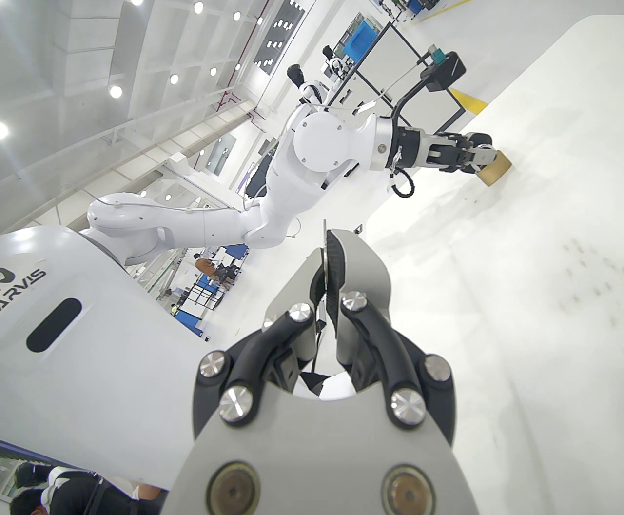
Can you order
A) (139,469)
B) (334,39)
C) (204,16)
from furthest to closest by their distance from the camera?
(334,39)
(204,16)
(139,469)

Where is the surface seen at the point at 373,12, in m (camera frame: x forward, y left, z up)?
(4.504, -1.143, 4.813)

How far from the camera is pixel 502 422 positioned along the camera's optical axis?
7.67 inches

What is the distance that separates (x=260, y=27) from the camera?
4.899 meters

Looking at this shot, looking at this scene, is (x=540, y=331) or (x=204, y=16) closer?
(x=540, y=331)

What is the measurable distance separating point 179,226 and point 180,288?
5.064m

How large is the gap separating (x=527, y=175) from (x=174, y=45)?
5.597 meters

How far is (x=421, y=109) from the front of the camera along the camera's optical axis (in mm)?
1864

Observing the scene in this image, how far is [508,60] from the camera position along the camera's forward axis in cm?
172.3

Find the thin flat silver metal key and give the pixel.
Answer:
(324, 231)

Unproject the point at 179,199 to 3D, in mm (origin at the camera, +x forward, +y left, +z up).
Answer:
(5567, 3390, 1144)

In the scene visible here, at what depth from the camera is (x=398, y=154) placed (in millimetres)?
326

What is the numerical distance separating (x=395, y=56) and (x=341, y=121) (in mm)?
1903

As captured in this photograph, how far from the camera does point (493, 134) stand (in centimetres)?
40.9

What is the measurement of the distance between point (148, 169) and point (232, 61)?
323.2cm

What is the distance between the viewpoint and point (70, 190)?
11.589 feet

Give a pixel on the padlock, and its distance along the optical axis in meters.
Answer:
(495, 168), 0.342 meters

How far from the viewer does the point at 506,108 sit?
413 millimetres

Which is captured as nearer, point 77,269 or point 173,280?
point 77,269
